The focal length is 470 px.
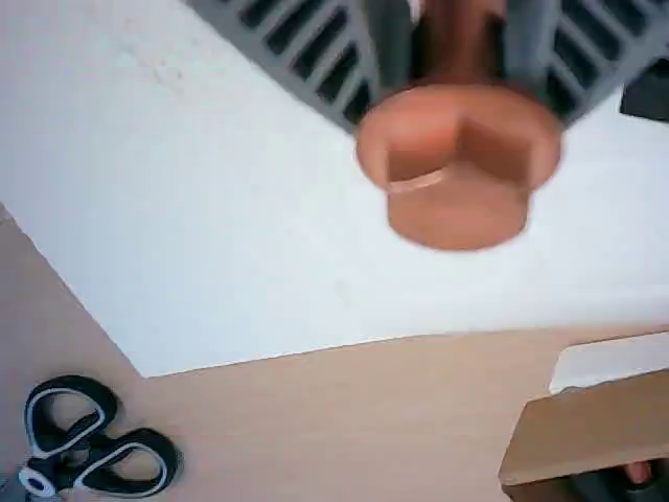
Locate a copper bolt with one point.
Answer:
(455, 167)

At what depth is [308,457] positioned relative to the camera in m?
0.248

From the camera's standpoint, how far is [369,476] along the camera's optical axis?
0.828ft

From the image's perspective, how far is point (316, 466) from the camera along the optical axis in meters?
0.249

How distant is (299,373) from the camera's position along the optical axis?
0.236 metres

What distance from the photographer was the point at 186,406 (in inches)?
9.45

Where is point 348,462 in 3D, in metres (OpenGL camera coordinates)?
(0.013, -0.114, -0.249)

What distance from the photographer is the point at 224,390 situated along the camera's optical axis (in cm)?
23.8

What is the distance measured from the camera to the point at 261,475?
0.800 ft

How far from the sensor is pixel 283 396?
24.0 centimetres

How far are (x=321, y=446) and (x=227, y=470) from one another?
0.049 metres

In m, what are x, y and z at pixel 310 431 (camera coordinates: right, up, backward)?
(-0.006, -0.095, -0.244)
